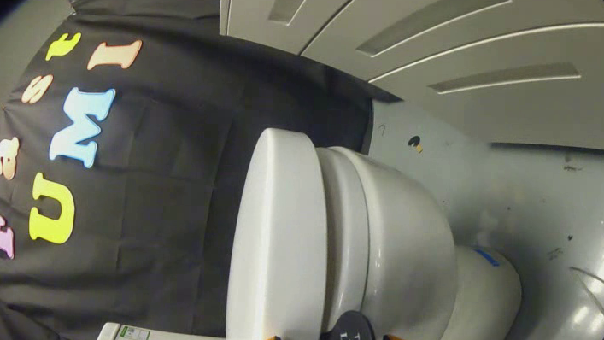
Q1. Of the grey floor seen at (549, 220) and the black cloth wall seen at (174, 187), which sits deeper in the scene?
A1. the black cloth wall

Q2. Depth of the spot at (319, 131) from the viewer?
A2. 106.7 cm

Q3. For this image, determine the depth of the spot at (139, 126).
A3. 94.2 cm

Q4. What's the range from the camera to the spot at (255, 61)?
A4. 104.7 cm

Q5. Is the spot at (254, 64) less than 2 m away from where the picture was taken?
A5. yes

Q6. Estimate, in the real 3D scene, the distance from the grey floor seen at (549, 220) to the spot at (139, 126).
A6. 123.9 cm

